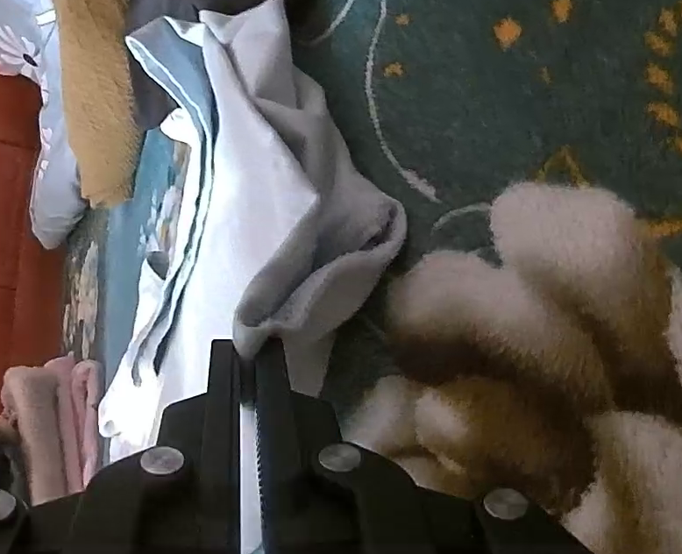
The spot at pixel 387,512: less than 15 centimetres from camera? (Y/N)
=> Y.
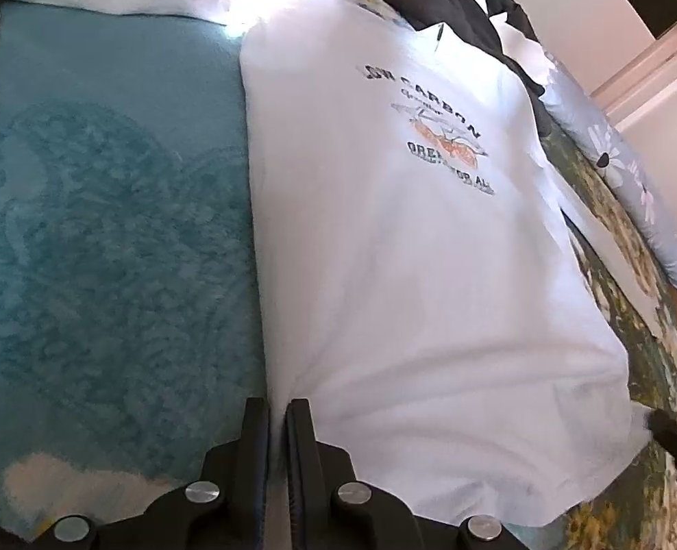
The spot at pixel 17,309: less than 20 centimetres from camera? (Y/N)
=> Y.
